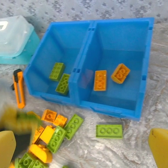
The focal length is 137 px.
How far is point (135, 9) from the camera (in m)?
0.456
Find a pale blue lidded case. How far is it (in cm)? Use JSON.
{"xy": [1, 38], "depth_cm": 46.3}
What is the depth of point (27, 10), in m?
0.552
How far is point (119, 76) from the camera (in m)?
0.385
